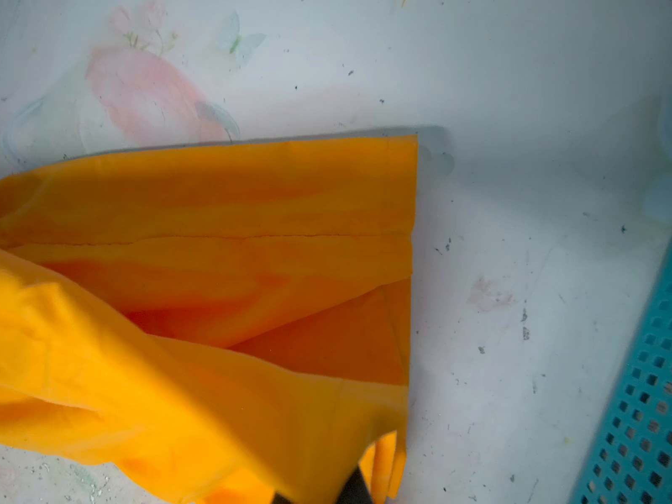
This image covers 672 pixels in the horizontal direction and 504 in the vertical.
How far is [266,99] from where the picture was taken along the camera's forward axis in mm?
249

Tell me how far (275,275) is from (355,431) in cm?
15.3

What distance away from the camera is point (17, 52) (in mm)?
284

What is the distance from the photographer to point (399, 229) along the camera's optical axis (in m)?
0.226

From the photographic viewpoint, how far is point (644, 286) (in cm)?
21.3

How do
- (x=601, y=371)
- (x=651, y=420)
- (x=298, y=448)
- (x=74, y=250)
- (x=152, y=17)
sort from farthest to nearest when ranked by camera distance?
(x=152, y=17) → (x=74, y=250) → (x=601, y=371) → (x=651, y=420) → (x=298, y=448)

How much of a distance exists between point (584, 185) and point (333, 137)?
186 millimetres

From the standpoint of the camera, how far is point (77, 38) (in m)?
0.275

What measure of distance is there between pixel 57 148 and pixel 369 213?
32.3 cm

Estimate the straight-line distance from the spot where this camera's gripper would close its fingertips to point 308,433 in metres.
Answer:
0.009

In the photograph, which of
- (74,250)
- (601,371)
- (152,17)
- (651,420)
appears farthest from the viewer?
(152,17)

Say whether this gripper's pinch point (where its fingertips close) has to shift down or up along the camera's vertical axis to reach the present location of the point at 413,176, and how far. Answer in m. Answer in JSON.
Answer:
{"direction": "up", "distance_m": 0.107}

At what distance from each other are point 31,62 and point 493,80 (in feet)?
1.461

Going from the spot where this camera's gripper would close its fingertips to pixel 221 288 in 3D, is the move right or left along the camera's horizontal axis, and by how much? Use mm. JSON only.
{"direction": "left", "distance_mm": 84}

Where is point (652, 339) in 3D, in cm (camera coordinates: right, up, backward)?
(20.3, -5.3, -19.7)

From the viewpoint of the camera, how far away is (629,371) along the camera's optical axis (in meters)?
0.199

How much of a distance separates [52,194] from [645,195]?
492 millimetres

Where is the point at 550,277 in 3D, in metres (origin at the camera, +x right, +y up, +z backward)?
(0.156, -0.018, -0.219)

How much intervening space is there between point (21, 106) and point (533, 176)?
0.489 metres

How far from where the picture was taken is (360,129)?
0.239 m

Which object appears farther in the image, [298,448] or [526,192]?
[526,192]

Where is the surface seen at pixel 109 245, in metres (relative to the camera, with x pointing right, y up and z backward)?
(-0.205, 0.005, -0.242)

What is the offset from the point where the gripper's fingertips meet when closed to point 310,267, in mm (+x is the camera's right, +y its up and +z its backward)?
(-13, 41, -131)

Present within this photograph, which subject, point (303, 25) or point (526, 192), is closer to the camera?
point (526, 192)

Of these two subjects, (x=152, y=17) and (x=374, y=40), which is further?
(x=152, y=17)

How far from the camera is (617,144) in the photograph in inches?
8.58

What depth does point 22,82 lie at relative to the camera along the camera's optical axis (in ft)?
0.924
